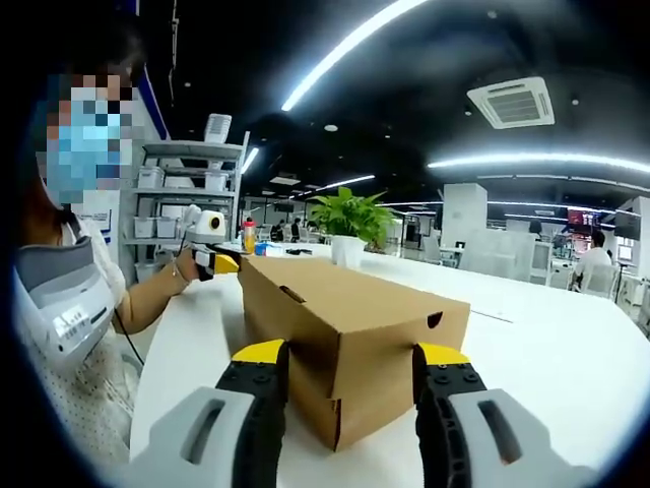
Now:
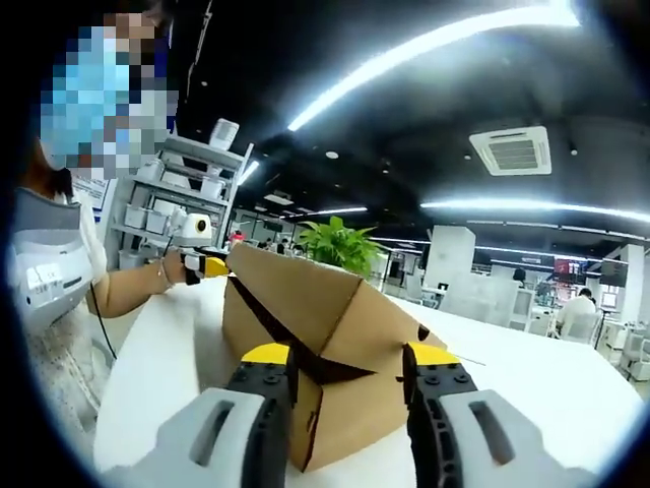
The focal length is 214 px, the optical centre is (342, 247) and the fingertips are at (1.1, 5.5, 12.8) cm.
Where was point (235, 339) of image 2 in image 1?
[258, 321]
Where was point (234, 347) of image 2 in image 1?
[259, 329]
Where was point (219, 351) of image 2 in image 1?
[245, 335]
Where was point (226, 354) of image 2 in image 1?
[253, 337]
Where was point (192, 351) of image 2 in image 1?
[223, 337]
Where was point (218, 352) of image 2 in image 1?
[244, 337]
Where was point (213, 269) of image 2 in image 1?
[223, 267]
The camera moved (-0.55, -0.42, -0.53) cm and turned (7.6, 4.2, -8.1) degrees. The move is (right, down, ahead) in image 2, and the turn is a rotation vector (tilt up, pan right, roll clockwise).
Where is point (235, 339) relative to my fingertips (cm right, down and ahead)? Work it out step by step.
Same point in image 1: (258, 321)
Lens distortion: too large to triangulate
Estimated depth ≈ 23.5 cm
Right of the camera ≈ -14.0 cm
Down from the camera ≈ 11.9 cm
Offset = (right, down, depth) - fingertips = (-14.0, 11.9, 23.5) - (1.1, 5.5, 12.8) = (-15.1, 6.4, 10.7) cm
Would closing now pinch that exact spot? no
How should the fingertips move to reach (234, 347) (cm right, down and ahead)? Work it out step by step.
Same point in image 1: (259, 329)
Lens distortion: too large to triangulate
Estimated depth ≈ 23.9 cm
Right of the camera ≈ -14.6 cm
Down from the camera ≈ 13.4 cm
Offset = (right, down, depth) - fingertips = (-14.6, 13.4, 23.9) - (1.1, 5.5, 12.8) = (-15.7, 7.9, 11.1) cm
Would closing now pinch that exact spot? no
